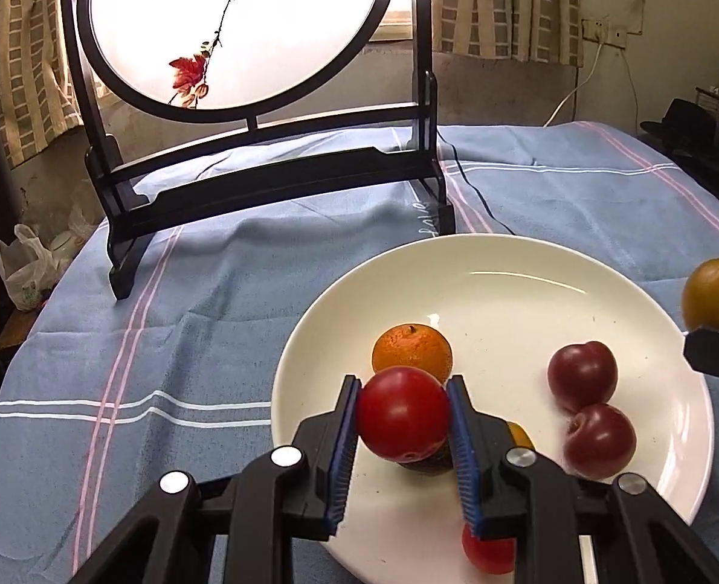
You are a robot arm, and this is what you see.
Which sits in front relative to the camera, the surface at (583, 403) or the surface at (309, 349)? the surface at (583, 403)
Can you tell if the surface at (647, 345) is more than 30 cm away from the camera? no
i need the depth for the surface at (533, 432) around 17.8 cm
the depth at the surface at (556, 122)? around 94.2 cm
